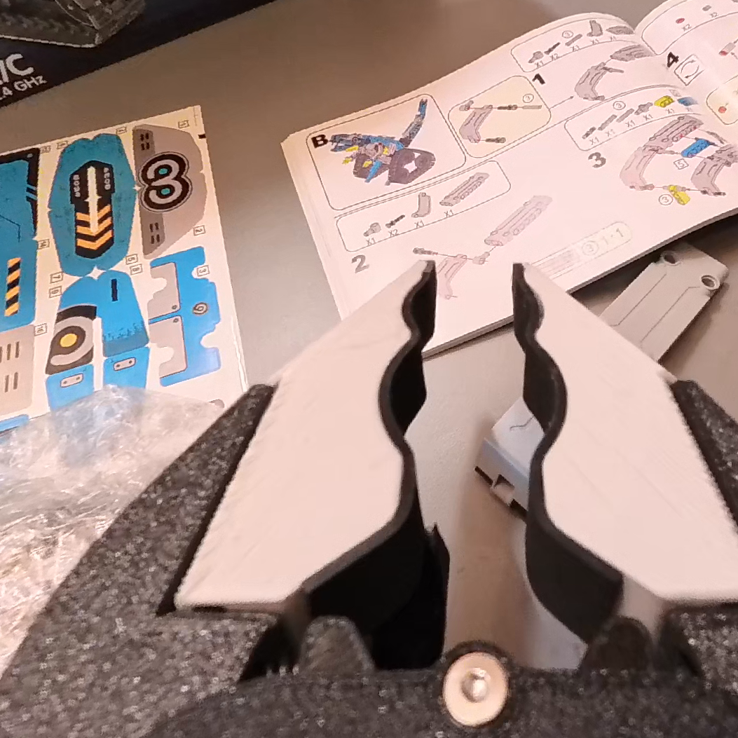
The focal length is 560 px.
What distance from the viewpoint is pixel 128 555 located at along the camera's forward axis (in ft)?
0.251

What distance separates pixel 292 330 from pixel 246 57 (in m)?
0.163

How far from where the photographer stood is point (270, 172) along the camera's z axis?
25.3cm

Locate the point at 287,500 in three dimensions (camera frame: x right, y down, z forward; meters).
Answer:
(-0.009, 0.017, 0.079)

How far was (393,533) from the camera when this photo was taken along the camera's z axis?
7.2 centimetres

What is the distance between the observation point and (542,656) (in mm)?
156

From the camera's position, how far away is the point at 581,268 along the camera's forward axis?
0.192 m

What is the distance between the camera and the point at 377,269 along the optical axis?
8.55 inches

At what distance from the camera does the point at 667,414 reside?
0.265 ft

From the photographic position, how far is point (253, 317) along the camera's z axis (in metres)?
0.223

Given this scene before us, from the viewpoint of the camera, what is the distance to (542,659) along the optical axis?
0.511ft

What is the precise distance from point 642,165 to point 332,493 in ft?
0.604

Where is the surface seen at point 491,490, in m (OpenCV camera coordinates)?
(0.040, 0.037, 0.174)

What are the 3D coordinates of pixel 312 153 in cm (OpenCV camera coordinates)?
(-2.2, -9.5, 25.0)
